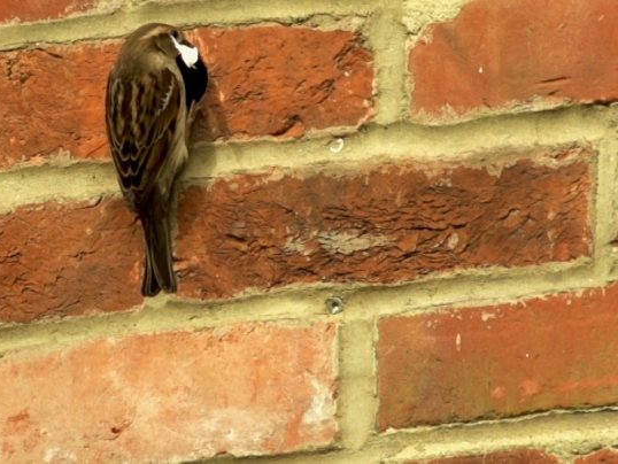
the bird width estimate: 4 cm.
longest side of the bird: 14 cm.
dist the red brick near [383, 223] to the bird near [153, 133]: 14 cm.
the red brick near [383, 223] length: 21 cm.
the red brick near [383, 223] z distance from camera: 141 cm.
